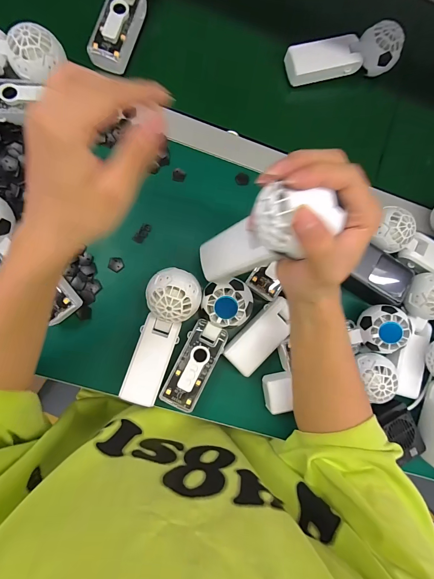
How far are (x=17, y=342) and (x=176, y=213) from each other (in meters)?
0.267

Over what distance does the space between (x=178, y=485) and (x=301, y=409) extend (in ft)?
0.528

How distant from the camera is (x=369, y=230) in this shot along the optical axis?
0.694 ft

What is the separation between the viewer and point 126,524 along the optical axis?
0.671 feet

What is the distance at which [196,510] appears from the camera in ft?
0.779

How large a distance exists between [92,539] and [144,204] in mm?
352

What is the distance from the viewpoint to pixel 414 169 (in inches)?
18.33

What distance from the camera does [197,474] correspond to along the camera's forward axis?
0.285 meters

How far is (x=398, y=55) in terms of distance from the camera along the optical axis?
427 millimetres

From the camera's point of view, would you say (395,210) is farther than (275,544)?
Yes

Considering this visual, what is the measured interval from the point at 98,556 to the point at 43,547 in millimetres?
35

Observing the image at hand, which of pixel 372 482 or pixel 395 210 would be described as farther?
pixel 395 210

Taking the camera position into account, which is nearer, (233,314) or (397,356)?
(233,314)

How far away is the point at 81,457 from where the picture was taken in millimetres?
267

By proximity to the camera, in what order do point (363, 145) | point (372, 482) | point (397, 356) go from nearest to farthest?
point (372, 482) < point (397, 356) < point (363, 145)

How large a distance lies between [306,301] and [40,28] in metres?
0.428

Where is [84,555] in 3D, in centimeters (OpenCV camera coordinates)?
(-8.0, 16.1, 17.8)

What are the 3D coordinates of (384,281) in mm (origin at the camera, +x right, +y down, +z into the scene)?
(248, -11, 437)

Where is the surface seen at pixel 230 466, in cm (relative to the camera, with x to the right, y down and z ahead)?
(1.5, 18.8, 31.4)

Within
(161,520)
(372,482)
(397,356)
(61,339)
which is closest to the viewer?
(161,520)

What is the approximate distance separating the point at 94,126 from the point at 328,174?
0.494 ft

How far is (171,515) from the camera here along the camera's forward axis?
8.81 inches

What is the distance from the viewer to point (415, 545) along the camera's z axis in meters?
0.237
